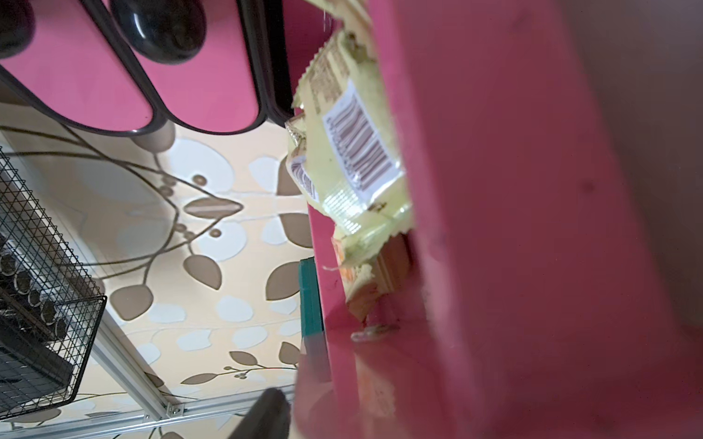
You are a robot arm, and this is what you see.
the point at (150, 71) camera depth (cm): 16
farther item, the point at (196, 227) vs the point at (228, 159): point at (196, 227)
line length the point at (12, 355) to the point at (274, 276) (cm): 31
